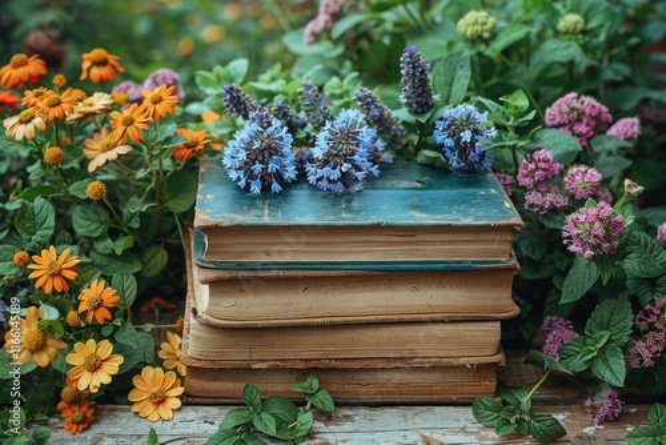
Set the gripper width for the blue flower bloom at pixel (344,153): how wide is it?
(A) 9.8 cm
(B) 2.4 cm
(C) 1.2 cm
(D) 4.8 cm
(D) 4.8 cm

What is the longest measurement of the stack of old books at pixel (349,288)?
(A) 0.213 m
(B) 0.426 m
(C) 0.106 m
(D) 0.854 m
(A) 0.213 m

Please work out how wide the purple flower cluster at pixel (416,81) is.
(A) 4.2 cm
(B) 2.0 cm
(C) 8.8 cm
(B) 2.0 cm

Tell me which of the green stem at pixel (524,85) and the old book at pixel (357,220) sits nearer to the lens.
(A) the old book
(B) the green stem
(A) the old book

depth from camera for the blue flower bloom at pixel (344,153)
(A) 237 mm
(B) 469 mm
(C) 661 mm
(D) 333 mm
(C) 661 mm

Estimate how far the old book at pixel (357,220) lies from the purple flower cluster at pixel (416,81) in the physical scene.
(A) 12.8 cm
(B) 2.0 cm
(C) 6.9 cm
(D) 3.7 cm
(A) 12.8 cm

